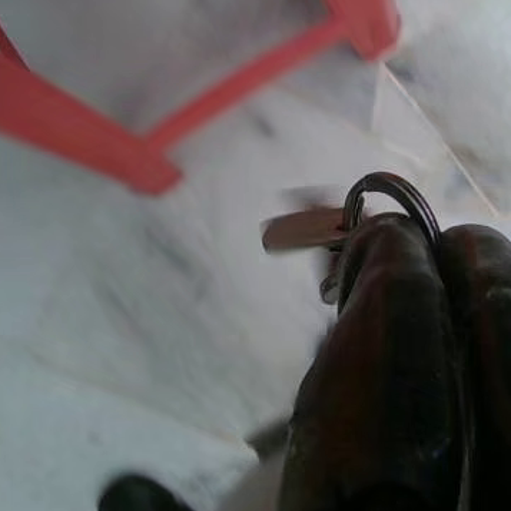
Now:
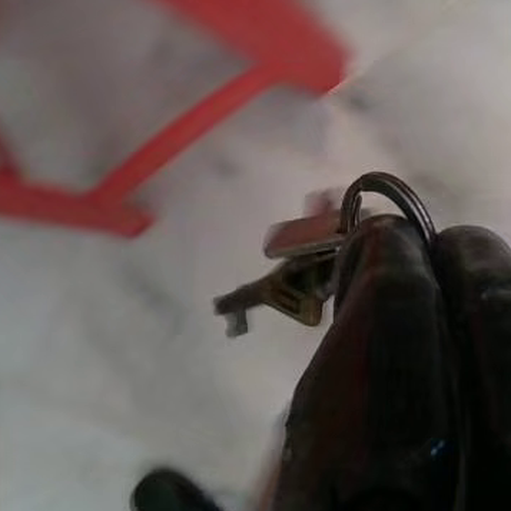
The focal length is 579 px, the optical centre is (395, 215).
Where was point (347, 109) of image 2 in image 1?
[395, 77]
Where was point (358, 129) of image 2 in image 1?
[406, 97]
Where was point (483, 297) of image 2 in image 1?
on the gripper
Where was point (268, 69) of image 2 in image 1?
[347, 24]
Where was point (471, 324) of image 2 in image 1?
on the gripper
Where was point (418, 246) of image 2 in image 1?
on the gripper
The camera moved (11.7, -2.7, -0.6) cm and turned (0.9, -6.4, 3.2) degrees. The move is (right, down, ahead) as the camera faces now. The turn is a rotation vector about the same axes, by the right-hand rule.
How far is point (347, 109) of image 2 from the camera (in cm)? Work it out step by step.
Same point in image 1: (395, 77)
Lens distortion: small
Without the rotation = (395, 77) rotated by (-0.9, 6.4, -3.2) degrees = (452, 84)
Disparity in x = 452 - 347 = 105 px
Pixels from centre = 452 - 395 = 57 px
Depth = (focal length * move right - pixels from centre * move ahead) / disparity = (579 * 11.7 - 57 * (-0.6)) / 105 = (6774.3 - (-34.2)) / 105 = 6808.5 / 105 = 64.8 cm
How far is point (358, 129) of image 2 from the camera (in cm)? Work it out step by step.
Same point in image 1: (406, 97)
Lens distortion: small
Without the rotation = (406, 97) rotated by (-0.9, 6.4, -3.2) degrees = (465, 103)
Disparity in x = 465 - 358 = 107 px
Pixels from centre = 465 - 395 = 70 px
Depth = (focal length * move right - pixels from centre * move ahead) / disparity = (579 * 11.7 - 70 * (-0.6)) / 107 = (6774.3 - (-42)) / 107 = 6816.3 / 107 = 63.7 cm
